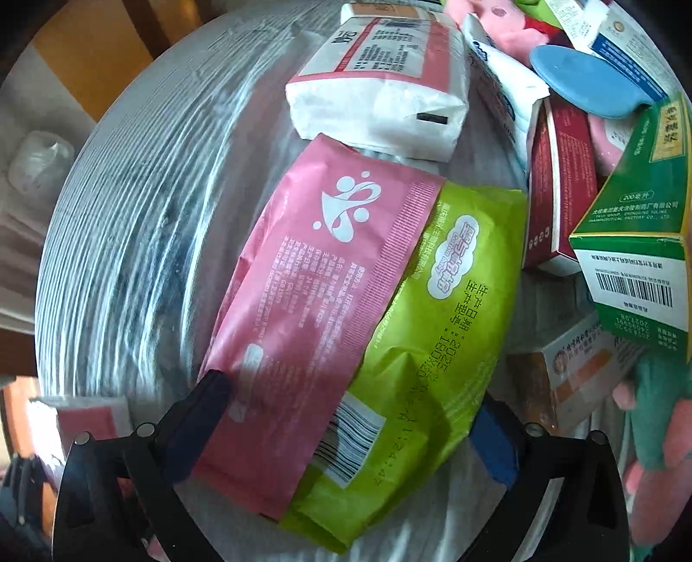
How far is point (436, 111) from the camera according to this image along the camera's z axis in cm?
9.4

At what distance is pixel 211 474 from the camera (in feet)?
0.30

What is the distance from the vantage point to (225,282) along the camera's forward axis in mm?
120

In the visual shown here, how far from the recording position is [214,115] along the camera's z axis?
150 mm

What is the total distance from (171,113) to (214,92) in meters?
0.04

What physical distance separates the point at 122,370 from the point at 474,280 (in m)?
0.18

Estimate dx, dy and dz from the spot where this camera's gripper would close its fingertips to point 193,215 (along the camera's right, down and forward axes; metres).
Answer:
(-0.085, -0.081, 0.000)

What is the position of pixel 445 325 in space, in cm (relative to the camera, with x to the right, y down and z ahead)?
(3.4, 1.0, 8.3)

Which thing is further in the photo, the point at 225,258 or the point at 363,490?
the point at 225,258

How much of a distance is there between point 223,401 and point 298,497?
0.05 meters

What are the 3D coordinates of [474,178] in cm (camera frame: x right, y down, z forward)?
(7.7, -6.7, 13.0)

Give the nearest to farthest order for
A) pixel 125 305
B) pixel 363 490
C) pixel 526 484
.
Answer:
pixel 526 484 < pixel 363 490 < pixel 125 305

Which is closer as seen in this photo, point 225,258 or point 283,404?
point 283,404

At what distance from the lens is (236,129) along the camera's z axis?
143 millimetres

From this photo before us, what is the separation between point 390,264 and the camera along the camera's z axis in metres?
0.09

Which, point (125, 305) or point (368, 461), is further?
point (125, 305)

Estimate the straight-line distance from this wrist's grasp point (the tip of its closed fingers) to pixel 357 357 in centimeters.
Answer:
4.4

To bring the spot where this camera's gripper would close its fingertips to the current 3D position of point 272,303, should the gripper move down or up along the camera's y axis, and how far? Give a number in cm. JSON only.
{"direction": "up", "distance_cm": 3.3}

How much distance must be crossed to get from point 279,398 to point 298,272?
0.156 ft

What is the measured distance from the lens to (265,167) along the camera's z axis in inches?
5.28

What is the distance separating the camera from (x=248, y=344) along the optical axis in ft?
0.32

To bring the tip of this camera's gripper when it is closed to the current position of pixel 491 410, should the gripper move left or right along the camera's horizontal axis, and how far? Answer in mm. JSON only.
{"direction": "right", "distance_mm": 52}

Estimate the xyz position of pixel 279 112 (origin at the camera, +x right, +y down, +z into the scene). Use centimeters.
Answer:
(-4.1, -12.1, 14.4)

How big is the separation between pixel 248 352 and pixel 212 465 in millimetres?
59

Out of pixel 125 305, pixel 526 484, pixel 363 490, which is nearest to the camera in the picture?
pixel 526 484

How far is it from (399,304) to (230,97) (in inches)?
7.94

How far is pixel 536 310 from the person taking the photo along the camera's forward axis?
0.11 metres
